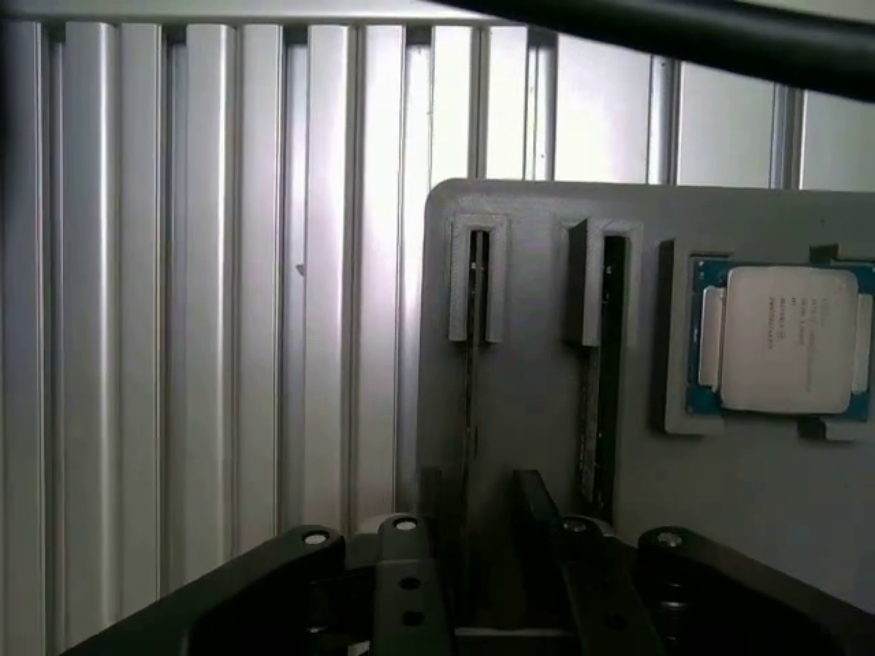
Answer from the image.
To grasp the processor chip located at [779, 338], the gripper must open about 4 cm.
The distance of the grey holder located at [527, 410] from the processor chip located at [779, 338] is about 8 cm.
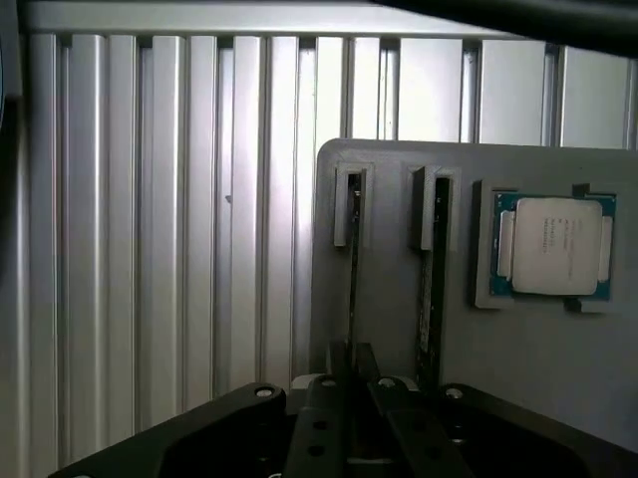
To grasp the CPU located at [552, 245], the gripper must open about 5 cm.
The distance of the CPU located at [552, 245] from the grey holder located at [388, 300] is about 7 cm.
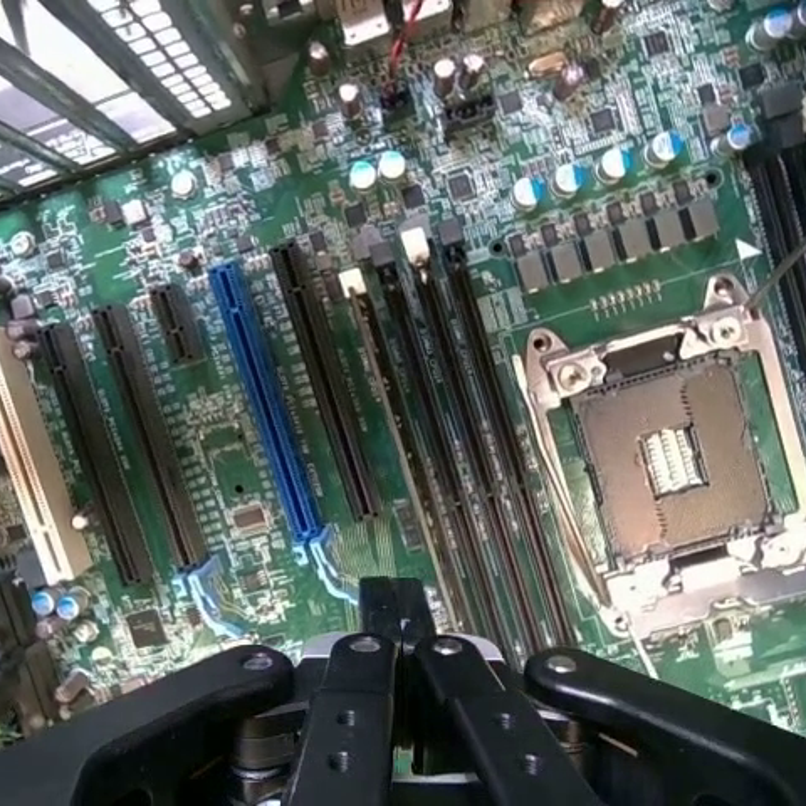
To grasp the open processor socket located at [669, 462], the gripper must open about 8 cm.
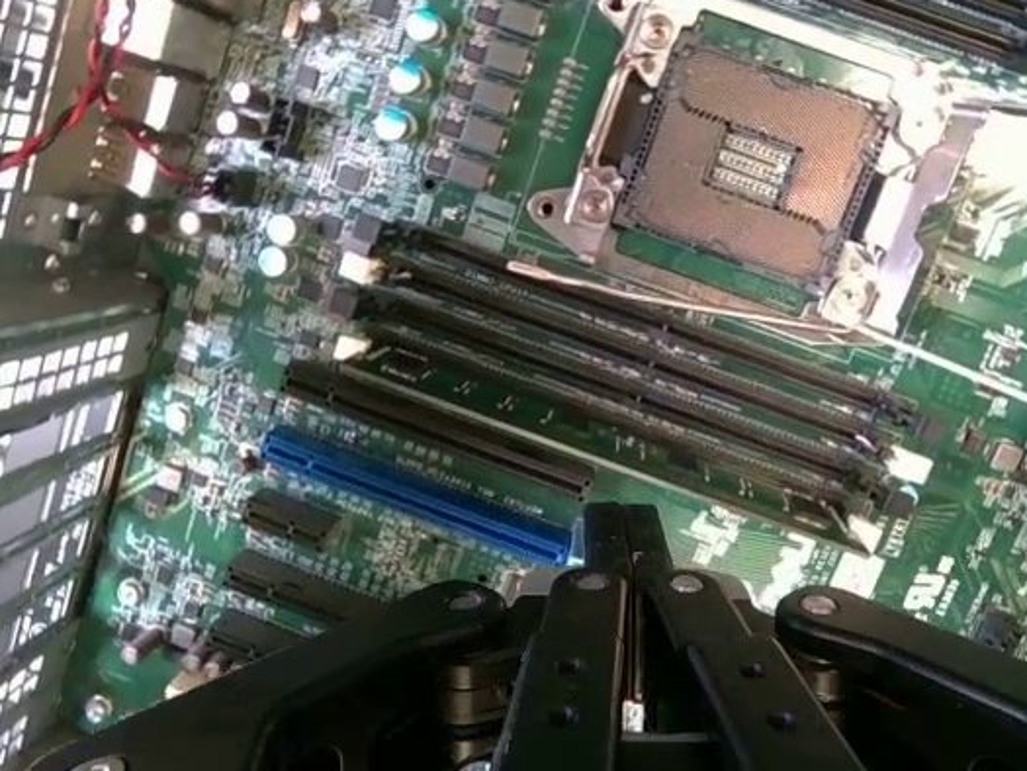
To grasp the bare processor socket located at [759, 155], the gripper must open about 6 cm.
